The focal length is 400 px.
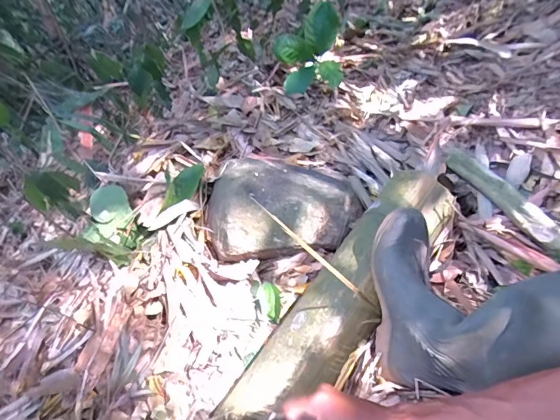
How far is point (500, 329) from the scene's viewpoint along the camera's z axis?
1.537ft

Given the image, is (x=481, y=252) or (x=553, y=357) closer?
(x=553, y=357)

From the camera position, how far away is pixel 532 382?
1.143 feet

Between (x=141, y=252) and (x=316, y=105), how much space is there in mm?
637

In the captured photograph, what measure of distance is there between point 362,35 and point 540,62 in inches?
27.33

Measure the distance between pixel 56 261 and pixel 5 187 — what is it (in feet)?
5.555

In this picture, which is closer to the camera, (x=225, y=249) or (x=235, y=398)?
(x=235, y=398)

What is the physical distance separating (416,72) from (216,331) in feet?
3.180

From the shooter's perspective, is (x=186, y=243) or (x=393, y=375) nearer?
(x=393, y=375)

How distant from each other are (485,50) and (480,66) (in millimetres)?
84

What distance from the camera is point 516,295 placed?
0.461 meters

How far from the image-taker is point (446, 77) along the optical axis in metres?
1.176

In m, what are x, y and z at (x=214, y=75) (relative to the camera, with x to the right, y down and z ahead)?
(-0.186, -0.383, 1.146)

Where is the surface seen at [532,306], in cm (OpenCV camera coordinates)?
(27.7, 10.5, 43.9)

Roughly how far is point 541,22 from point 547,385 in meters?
1.275

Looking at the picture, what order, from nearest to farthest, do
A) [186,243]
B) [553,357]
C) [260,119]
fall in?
[553,357] < [186,243] < [260,119]

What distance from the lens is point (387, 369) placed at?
0.590 metres

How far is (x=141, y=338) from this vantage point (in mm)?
709

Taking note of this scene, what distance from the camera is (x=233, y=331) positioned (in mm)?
682

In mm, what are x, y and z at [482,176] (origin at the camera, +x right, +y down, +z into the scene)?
(392, -65, 777)

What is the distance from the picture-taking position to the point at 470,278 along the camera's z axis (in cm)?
65.8

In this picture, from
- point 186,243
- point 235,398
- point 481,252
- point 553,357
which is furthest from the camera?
point 186,243

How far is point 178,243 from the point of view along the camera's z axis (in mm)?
768
